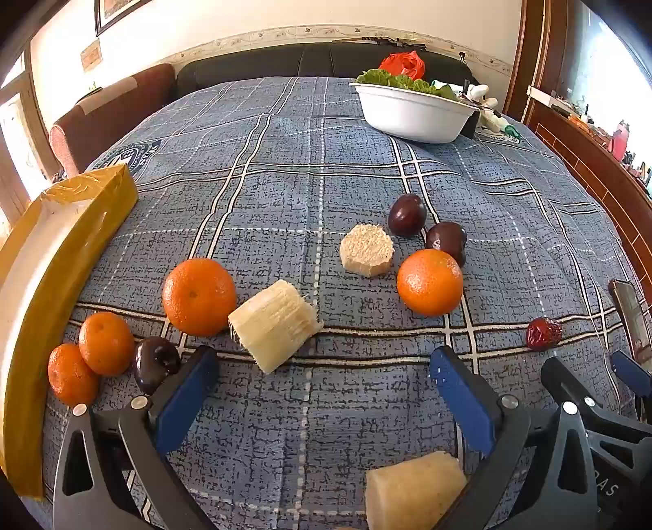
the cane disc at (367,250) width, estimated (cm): 2.9
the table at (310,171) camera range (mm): 203
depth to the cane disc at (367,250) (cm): 13.2
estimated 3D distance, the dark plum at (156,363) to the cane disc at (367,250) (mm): 119
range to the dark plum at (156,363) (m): 0.088
